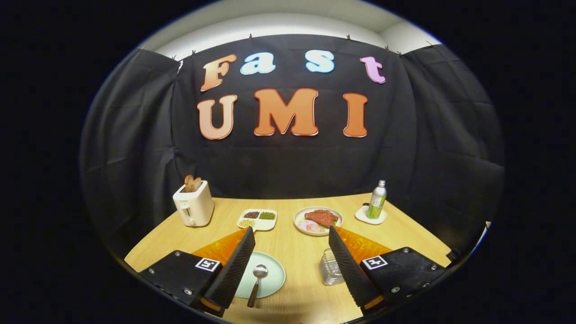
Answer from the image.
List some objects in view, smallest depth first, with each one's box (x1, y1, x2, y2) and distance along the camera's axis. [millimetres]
1. metal spoon: [247, 264, 268, 307], 291 mm
2. white toaster: [173, 180, 214, 227], 455 mm
3. green bottle: [367, 180, 387, 219], 478 mm
4. white divided dish: [237, 209, 278, 232], 522 mm
5. raw red meat: [305, 210, 338, 228], 537 mm
6. white coaster: [355, 206, 387, 225], 564 mm
7. white divided dish: [294, 206, 343, 236], 580 mm
8. orange letter: [200, 54, 237, 91], 652 mm
9. orange letter: [197, 94, 237, 140], 730 mm
10. orange letter: [254, 89, 318, 136], 735 mm
11. orange letter: [343, 93, 368, 137], 772 mm

